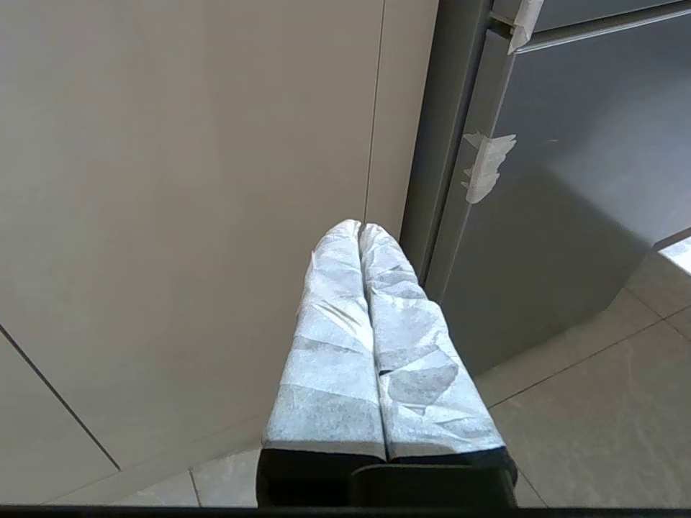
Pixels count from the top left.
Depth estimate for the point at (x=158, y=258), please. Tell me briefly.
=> That's 0.543 meters.
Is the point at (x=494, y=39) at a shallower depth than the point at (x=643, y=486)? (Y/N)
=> Y
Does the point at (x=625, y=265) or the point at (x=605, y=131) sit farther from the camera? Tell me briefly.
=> The point at (x=625, y=265), by depth.
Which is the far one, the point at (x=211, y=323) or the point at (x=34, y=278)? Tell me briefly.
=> The point at (x=211, y=323) is further away.
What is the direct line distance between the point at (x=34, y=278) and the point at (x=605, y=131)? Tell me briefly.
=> About 0.741 meters apart.
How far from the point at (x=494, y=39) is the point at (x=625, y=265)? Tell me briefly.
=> Approximately 0.820 meters.
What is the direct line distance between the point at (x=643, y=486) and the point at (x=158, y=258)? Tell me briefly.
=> Looks like 1.077 meters.
